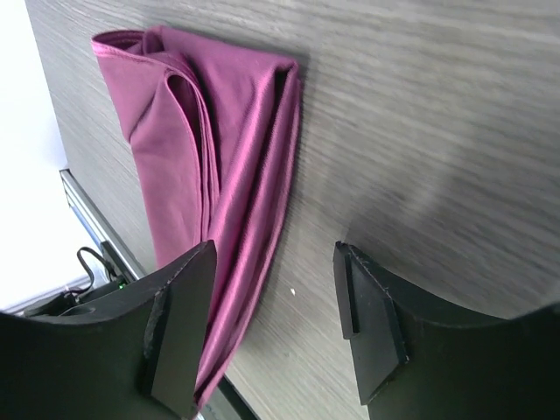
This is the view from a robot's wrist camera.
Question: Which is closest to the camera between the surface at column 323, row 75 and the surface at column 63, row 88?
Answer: the surface at column 323, row 75

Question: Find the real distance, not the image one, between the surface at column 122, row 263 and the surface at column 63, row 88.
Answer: 23.9 cm

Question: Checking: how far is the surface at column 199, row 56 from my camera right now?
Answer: 16.9 cm

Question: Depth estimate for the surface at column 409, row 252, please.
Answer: 12.8 cm

